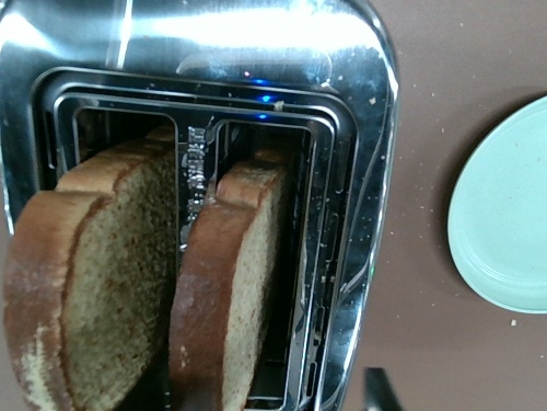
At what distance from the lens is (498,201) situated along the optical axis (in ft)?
1.152

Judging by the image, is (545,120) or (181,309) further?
(545,120)

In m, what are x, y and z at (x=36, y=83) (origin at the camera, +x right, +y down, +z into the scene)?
(-0.082, -0.042, 0.152)

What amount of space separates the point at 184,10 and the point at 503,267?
1.151 ft

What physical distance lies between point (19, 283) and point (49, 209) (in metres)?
0.024

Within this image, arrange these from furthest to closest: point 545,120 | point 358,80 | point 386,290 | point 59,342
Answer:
point 386,290 > point 545,120 > point 358,80 > point 59,342

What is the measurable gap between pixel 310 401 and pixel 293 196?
10.2 cm

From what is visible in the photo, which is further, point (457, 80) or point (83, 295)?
point (457, 80)

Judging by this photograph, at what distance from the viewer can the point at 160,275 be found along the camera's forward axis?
20.9 centimetres

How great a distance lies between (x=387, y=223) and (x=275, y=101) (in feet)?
0.795

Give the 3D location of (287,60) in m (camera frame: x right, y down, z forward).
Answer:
(0.005, -0.050, 0.149)

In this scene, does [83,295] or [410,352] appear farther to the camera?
[410,352]

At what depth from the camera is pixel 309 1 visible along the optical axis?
0.144 meters

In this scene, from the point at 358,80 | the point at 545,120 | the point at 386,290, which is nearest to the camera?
the point at 358,80

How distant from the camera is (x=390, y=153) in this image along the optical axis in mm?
164

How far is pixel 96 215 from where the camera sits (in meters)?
0.143

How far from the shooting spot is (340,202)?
168 mm

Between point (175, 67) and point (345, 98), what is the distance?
61 mm

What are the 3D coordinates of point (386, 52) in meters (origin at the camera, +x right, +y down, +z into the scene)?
(0.040, -0.055, 0.151)

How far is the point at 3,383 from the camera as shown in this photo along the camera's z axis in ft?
1.394

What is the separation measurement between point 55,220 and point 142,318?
0.077 metres

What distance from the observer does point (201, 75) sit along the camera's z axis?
150 millimetres

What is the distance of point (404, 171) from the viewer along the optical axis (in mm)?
352
